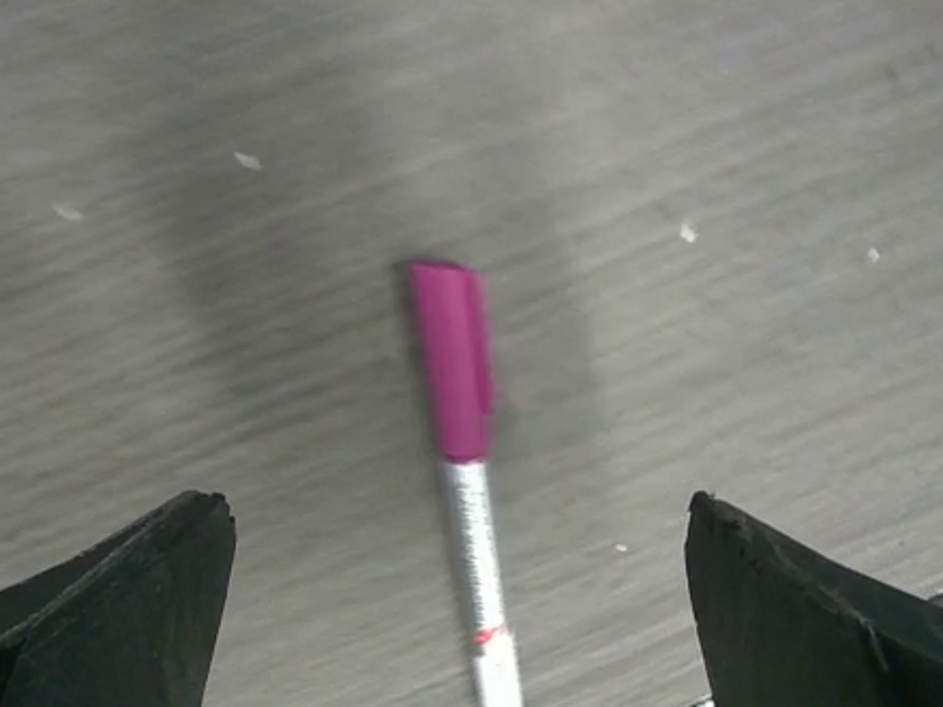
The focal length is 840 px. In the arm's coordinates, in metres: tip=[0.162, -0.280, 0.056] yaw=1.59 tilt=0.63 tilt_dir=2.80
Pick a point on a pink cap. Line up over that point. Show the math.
Pink cap: at (453, 322)
Where the gripper would land: (411, 446)
Error right in the picture: about 0.008 m
Error up in the picture: about 0.029 m
Picture right, in the arm's axes = (cos(yaw), sin(yaw)) = (cos(1.59), sin(1.59)) = (-0.019, 1.000)
Picture up, in the arm's axes = (-sin(yaw), cos(yaw)) = (-1.000, -0.019)
Move = error right * picture right + error up * picture up = 0.008 * (-0.019, 1.000) + 0.029 * (-1.000, -0.019) = (-0.029, 0.007) m
Goal = tip + move = (0.162, -0.280) + (-0.029, 0.007) = (0.133, -0.273) m
Length of the move = sqrt((-0.029)^2 + 0.007^2) = 0.030 m
Already lined up (within 0.02 m)? 0.030 >= 0.02, so no
